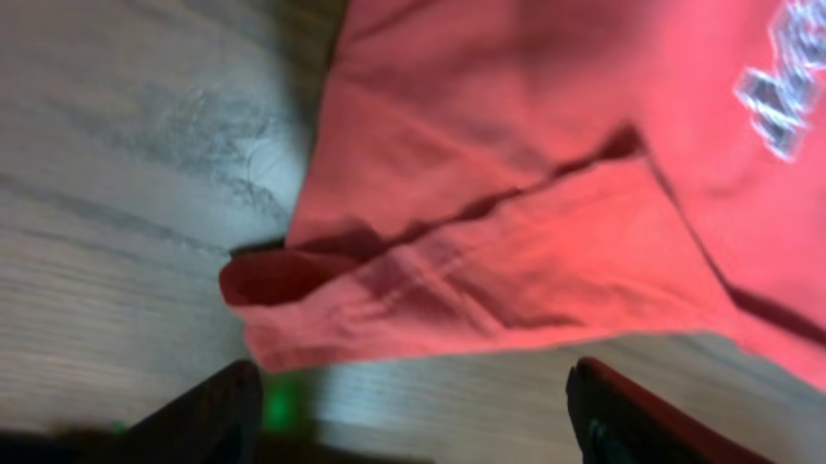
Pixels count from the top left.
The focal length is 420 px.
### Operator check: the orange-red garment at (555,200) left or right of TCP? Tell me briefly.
Confirmed: right.

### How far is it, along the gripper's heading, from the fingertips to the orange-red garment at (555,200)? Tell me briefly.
Roughly 87 mm.

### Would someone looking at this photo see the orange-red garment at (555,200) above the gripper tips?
Yes.

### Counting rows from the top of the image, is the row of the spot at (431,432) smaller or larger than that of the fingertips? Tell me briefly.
The row number is larger for the spot at (431,432).

